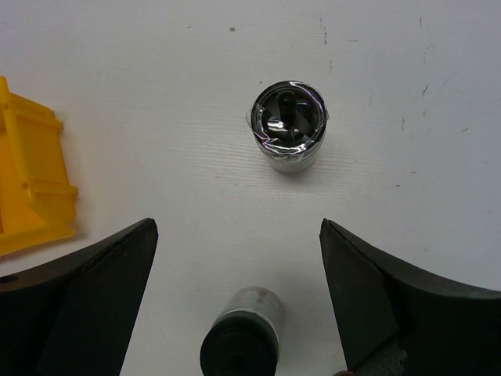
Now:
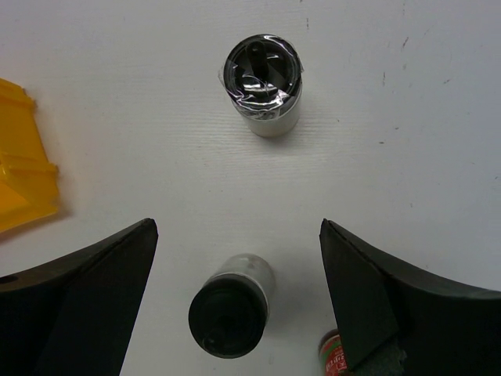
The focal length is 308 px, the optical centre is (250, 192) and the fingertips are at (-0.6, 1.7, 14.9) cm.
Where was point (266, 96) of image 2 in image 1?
[291, 140]
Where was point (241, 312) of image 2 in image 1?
[252, 352]
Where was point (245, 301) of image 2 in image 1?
[256, 341]
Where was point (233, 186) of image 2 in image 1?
[248, 218]
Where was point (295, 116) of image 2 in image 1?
[315, 156]
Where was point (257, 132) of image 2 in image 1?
[276, 168]
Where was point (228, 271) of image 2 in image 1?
[239, 308]
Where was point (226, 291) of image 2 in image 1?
[237, 330]
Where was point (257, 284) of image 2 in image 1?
[268, 321]
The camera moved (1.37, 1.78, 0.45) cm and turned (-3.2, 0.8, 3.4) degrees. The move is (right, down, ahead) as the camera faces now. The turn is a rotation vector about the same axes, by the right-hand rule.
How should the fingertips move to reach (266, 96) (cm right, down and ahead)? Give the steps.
In image 1: (291, 140)
Lens distortion: small
Corrected for the turn = (291, 140) rotated by (3.2, -0.8, -3.4) degrees = (283, 120)
Shift in y = 120 - 96 = 24 px
Pixels from centre = 120 - 192 = -72 px
Depth = (focal length * move down - pixels from centre * move ahead) / shift = (308 * 1.78 - (-72) * 0.45) / 24 = (548.24 - (-32.4)) / 24 = 580.64 / 24 = 24.2 cm
Right of the camera = (x - centre x) * depth / focal length = (266 - 250) * 24.2 / 308 = 1.3 cm
Down from the camera = (y - centre y) * depth / focal length = (96 - 192) * 24.2 / 308 = -7.5 cm
From the fingertips = (right, down, depth) - fingertips = (1.3, -7.5, 24.2) - (-0.6, 1.7, 14.9) = (1.9, -9.2, 9.3) cm
Would closing now pinch that exact spot? no
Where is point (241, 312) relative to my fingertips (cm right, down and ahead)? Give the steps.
In image 1: (252, 352)
Lens distortion: small, but the point shifts too little to triangulate reliably
Depth: about 23.5 cm
Right of the camera = (x - centre x) * depth / focal length = (241 - 250) * 23.5 / 308 = -0.7 cm
Down from the camera = (y - centre y) * depth / focal length = (312 - 192) * 23.5 / 308 = 9.2 cm
From the fingertips = (right, down, depth) - fingertips = (-0.7, 9.2, 23.5) - (-0.6, 1.7, 14.9) = (-0.1, 7.5, 8.6) cm
Would closing now pinch that exact spot? no
